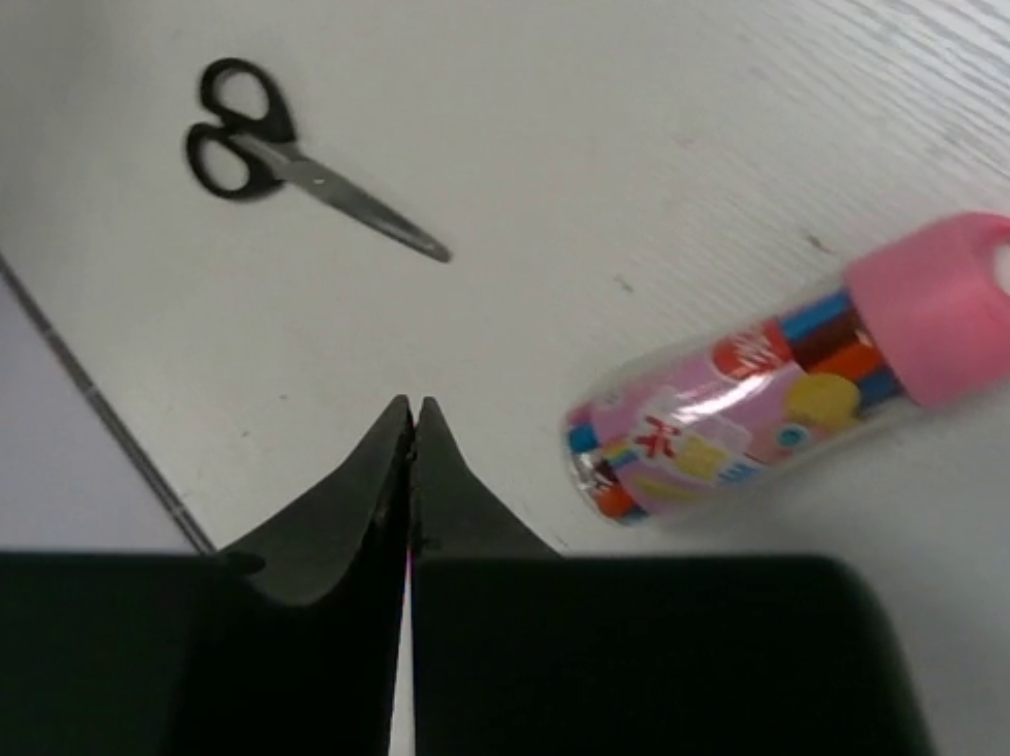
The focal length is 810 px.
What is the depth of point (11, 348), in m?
0.523
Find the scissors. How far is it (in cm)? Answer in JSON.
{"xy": [263, 141], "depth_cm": 36.6}
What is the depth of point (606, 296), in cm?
28.2
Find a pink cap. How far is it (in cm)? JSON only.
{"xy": [936, 310], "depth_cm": 19.0}
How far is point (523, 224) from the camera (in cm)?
29.8
